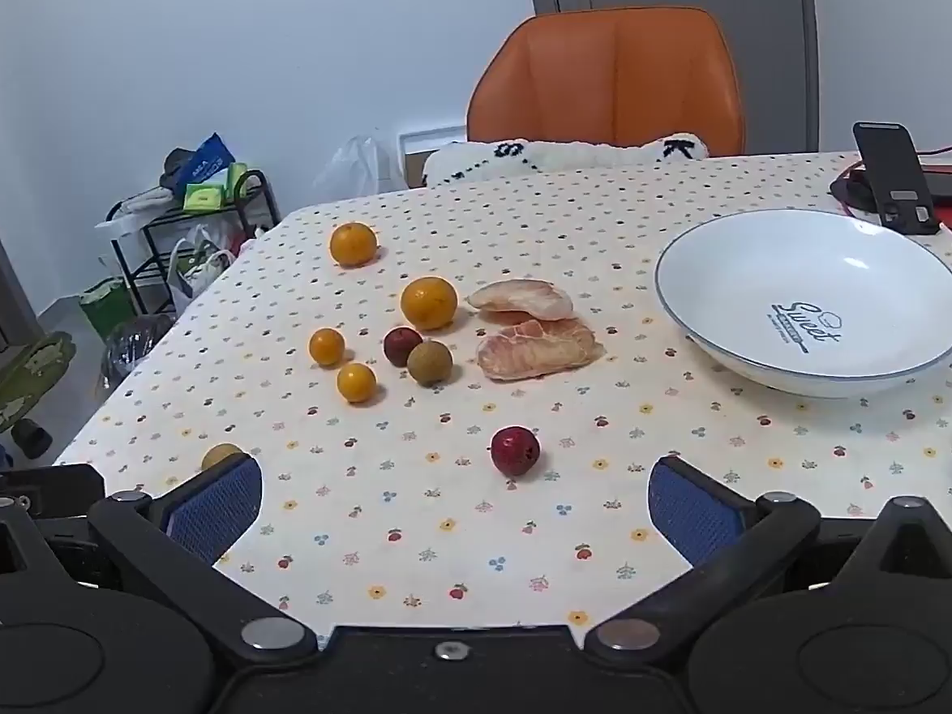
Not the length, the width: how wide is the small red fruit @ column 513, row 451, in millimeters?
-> 24 millimeters
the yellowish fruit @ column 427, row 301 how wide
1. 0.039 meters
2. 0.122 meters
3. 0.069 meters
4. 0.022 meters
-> 1
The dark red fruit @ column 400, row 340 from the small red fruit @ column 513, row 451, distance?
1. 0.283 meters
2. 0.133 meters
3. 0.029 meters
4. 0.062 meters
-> 2
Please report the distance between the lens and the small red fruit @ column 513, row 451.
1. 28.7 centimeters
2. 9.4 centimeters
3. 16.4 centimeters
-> 1
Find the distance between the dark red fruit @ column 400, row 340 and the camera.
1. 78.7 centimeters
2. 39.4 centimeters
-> 2
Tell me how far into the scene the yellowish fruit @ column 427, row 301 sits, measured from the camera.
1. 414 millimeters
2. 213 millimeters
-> 1
